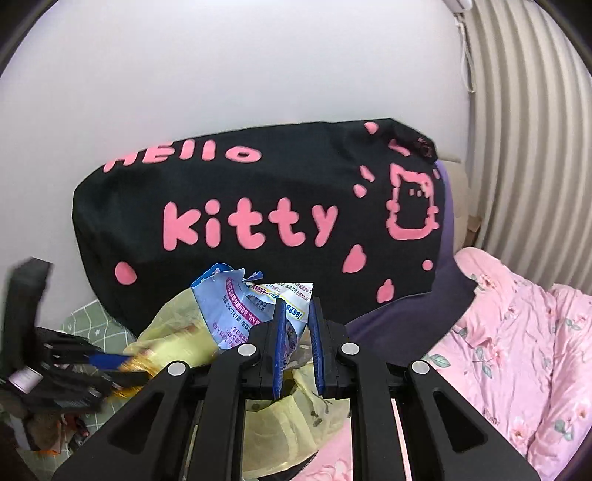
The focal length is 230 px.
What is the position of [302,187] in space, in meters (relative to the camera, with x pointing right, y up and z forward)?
(0.010, 0.098, 0.356)

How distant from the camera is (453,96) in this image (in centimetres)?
83.6

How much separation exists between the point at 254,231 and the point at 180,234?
0.349 feet

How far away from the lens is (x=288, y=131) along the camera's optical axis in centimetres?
41.2

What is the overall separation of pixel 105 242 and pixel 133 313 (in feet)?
0.382

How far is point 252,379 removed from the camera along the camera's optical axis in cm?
6.7

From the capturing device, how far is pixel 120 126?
0.827ft

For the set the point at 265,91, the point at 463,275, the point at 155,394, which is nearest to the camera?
the point at 155,394

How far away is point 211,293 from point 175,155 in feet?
0.938

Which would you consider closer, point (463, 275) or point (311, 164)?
point (311, 164)

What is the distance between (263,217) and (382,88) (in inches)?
22.62

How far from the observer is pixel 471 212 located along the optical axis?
1398 mm

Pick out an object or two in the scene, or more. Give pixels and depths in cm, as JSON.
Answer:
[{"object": "black cushion", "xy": [259, 207], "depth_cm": 32.9}, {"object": "crumpled blue-white wrapper", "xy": [241, 307], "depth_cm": 12.2}]

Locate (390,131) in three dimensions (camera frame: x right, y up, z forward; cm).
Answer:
(26.1, 32.7, 53.4)

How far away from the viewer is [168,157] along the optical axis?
0.949 feet

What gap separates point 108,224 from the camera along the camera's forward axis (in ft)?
0.807

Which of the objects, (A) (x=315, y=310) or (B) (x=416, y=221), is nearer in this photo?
(A) (x=315, y=310)

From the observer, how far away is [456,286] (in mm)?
701
